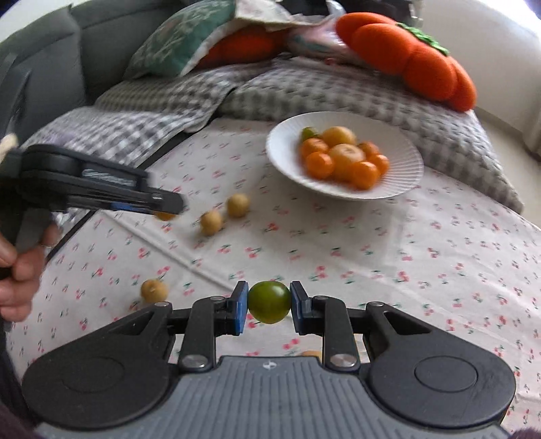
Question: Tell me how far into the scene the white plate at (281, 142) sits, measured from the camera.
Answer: I'd say 13.1 in.

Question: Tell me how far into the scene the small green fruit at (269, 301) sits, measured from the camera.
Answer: I'd say 5.1 in.

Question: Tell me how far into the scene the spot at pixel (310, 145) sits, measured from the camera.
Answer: I'd say 12.2 in.

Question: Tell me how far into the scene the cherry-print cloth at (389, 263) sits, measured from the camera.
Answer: I'd say 9.5 in.

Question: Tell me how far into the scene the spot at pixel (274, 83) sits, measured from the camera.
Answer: I'd say 16.6 in.

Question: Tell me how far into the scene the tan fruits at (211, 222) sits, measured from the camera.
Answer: I'd say 10.6 in.

